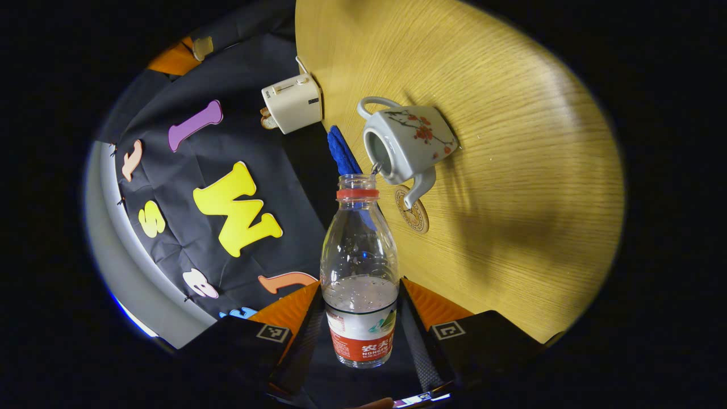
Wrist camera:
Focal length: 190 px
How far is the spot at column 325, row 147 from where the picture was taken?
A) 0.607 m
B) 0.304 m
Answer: A) 0.607 m
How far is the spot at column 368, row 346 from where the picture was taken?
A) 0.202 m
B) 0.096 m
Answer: B) 0.096 m
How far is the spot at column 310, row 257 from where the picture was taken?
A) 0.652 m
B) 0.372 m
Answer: A) 0.652 m
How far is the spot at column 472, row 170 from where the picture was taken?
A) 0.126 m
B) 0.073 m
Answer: A) 0.126 m
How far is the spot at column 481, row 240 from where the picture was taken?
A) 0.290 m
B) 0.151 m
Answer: B) 0.151 m
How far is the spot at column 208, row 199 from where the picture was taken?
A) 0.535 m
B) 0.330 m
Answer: A) 0.535 m
